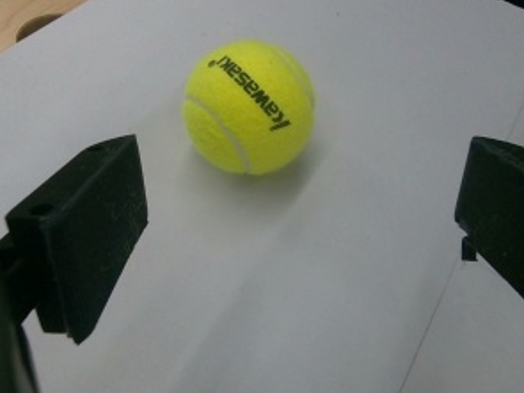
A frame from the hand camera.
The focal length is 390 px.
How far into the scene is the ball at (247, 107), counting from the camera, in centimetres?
around 16.7 cm
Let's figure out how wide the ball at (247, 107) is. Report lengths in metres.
around 0.062 m
